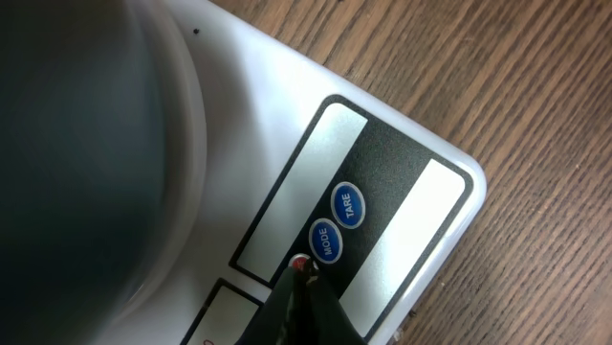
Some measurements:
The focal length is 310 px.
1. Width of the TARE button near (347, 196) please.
~1.1 centimetres
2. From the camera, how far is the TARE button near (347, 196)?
~10.3 centimetres
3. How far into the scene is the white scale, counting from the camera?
~10.2 centimetres
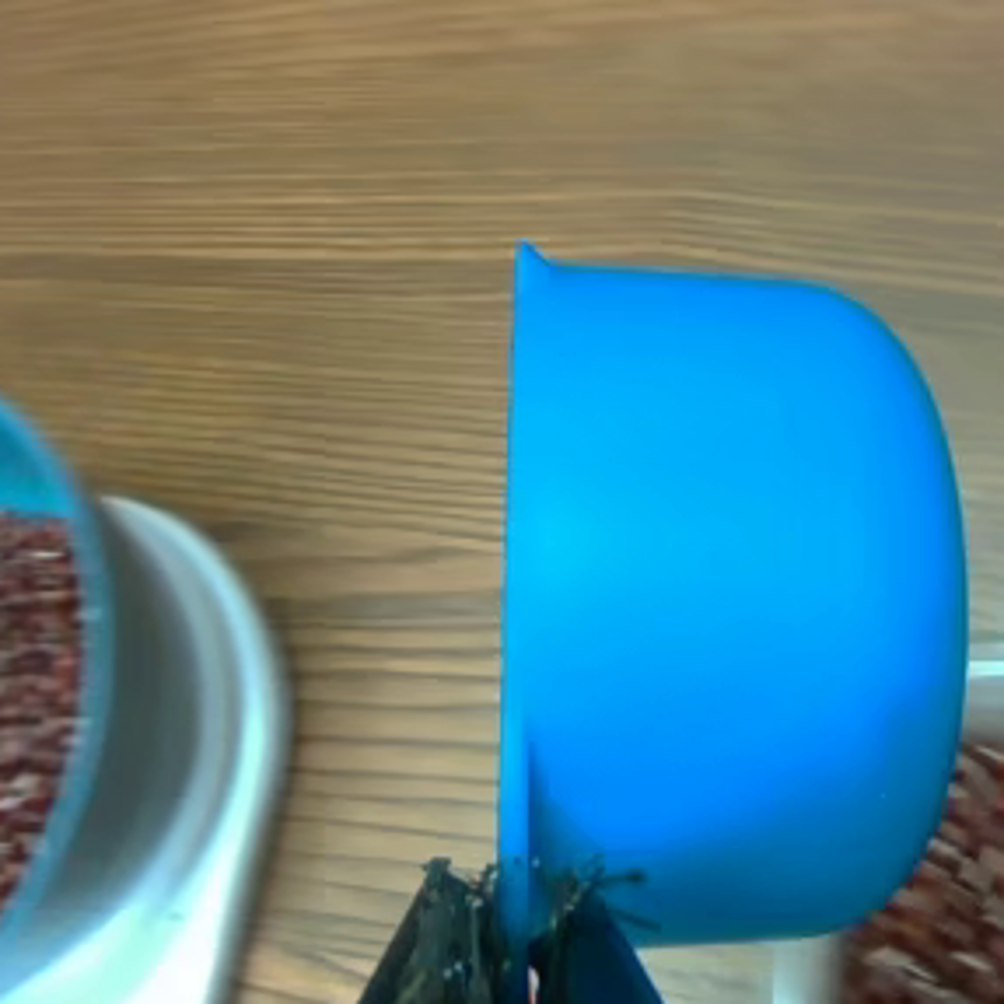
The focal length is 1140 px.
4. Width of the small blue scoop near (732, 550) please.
~4.5 centimetres
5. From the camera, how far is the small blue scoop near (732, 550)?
~10.6 centimetres
